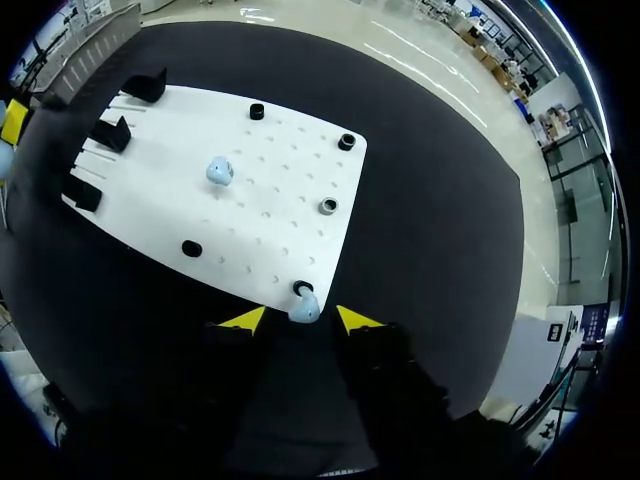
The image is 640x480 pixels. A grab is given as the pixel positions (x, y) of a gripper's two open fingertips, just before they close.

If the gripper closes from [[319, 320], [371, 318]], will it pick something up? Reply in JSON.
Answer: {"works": false, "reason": "misses"}

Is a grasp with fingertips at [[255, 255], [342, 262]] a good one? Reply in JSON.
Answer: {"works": false, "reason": "misses"}

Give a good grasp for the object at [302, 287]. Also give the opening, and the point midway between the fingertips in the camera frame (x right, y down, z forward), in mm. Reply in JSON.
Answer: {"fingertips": [[269, 295], [328, 300]], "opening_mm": 40, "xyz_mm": [-6, 43, 135]}

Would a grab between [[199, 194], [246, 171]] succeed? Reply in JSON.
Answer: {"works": true}

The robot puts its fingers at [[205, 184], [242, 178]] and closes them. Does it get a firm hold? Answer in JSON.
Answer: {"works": true}

